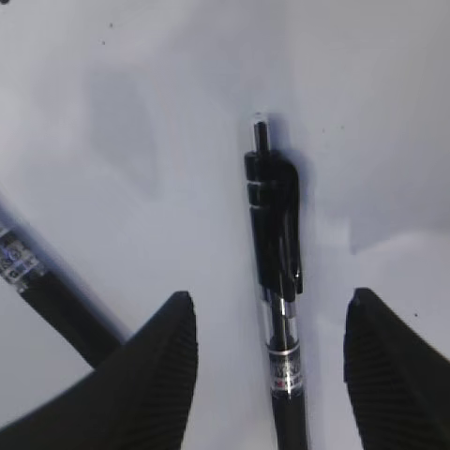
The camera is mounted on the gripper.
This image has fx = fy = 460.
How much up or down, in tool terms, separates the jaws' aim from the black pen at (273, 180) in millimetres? up: 24
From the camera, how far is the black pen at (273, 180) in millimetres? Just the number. 135
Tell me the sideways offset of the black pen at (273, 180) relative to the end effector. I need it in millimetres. right: 2
